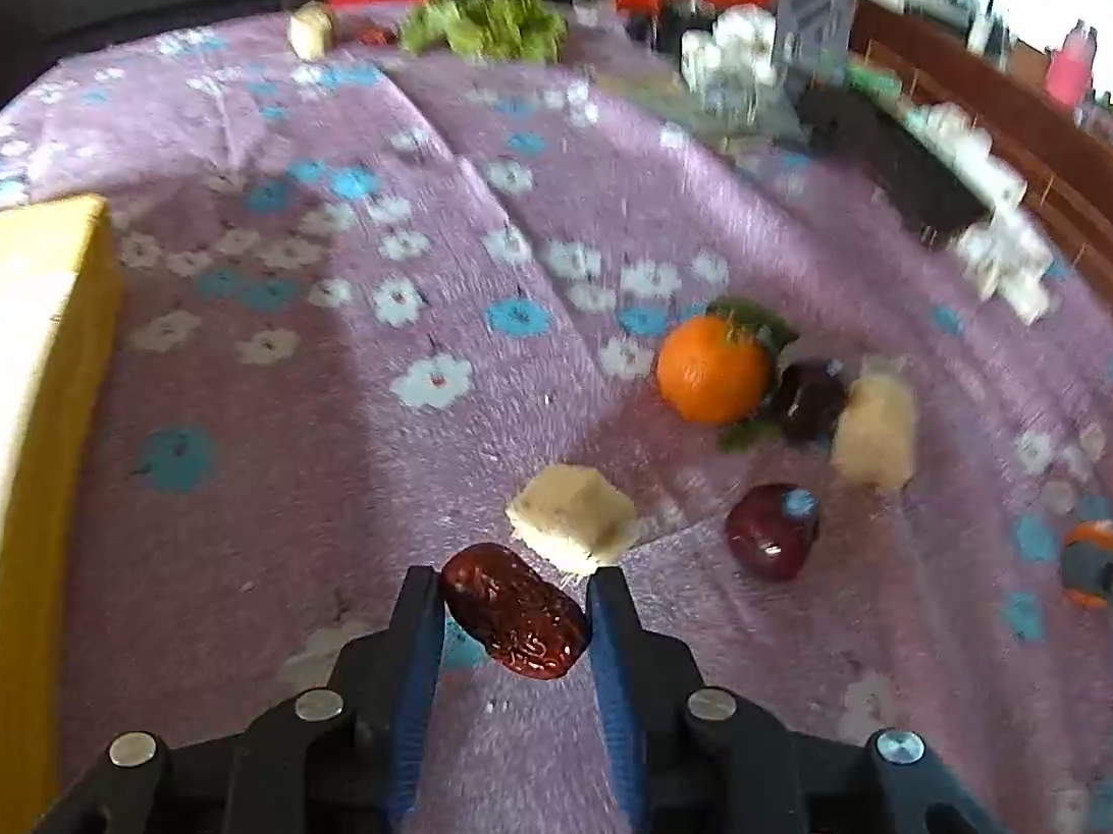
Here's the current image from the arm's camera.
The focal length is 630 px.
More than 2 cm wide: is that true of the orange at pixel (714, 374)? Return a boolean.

true

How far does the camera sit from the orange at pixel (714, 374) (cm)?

roughly 18.8 cm

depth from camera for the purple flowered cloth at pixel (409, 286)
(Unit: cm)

roughly 23.2 cm

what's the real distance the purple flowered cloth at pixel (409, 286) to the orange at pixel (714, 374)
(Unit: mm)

roughly 117 mm

